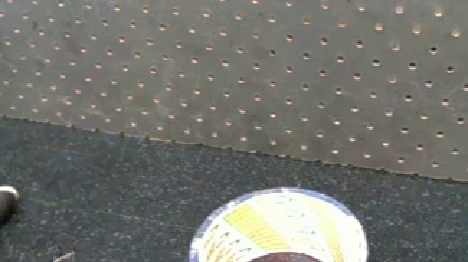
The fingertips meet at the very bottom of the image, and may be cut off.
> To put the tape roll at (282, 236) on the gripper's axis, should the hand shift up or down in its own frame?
Down
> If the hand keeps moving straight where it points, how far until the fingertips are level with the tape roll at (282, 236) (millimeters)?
Around 147 mm
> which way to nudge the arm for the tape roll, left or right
Left
